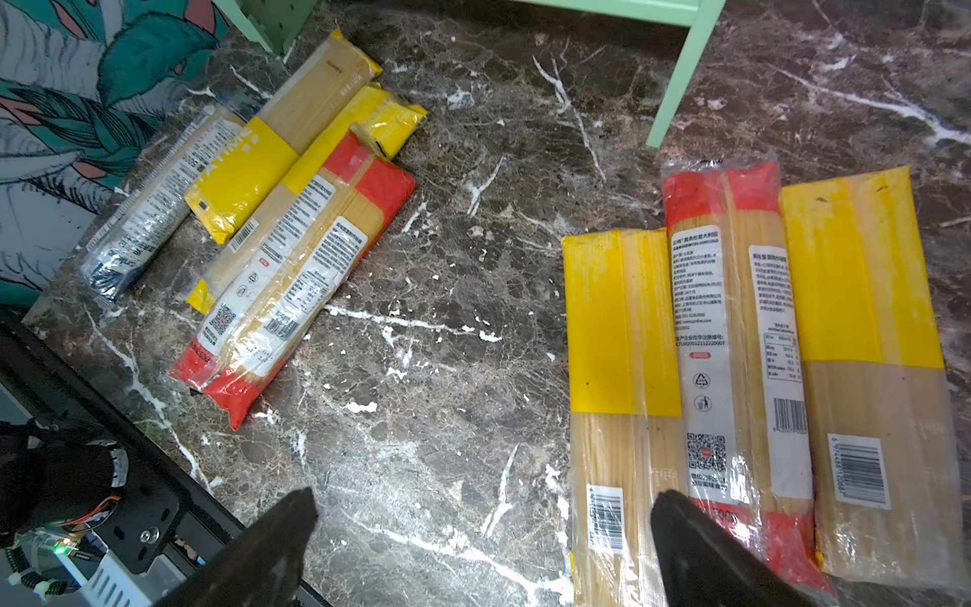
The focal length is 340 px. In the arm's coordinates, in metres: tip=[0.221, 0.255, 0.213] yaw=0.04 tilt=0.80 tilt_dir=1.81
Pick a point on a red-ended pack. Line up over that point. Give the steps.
Red-ended pack: pixel (342, 211)
Spot straight below the gripper: (527, 456)
Gap right in the picture ≈ -0.170 m
Gap up in the picture ≈ 0.215 m
Picture right, in the arm's axes = (cos(yaw), sin(yaw)) = (cos(0.04), sin(0.04)) = (0.999, 0.040)
Picture up, in the arm's axes = (-sin(yaw), cos(yaw)) = (-0.040, 0.999)
Move = gap right * picture right + gap up * picture up = -0.170 * (0.999, 0.040) + 0.215 * (-0.040, 0.999) = (-0.178, 0.208) m
Target = tip + move = (0.221, 0.255) + (-0.178, 0.208) = (0.043, 0.463) m
Length of the move = sqrt((-0.178)^2 + 0.208^2) = 0.274 m
Lined up before moving (within 0.02 m)? 0.274 >= 0.02, so no
